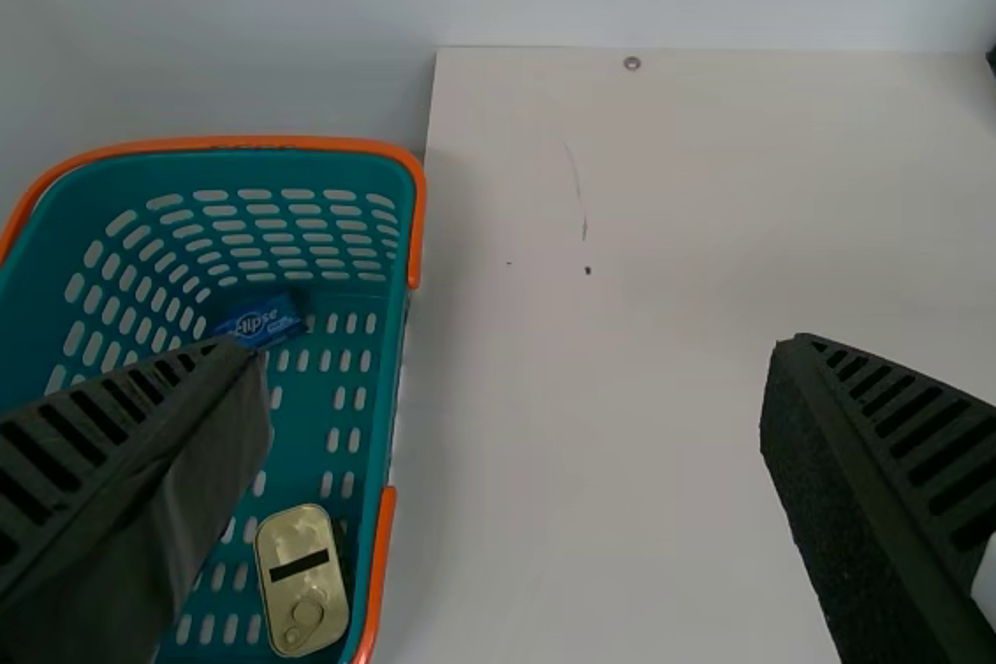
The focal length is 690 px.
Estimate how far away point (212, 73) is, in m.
0.613
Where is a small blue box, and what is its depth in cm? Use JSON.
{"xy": [264, 323], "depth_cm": 60.9}
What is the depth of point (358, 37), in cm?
59.1
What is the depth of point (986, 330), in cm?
49.1
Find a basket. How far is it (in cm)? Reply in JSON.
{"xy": [138, 242], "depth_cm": 53.1}
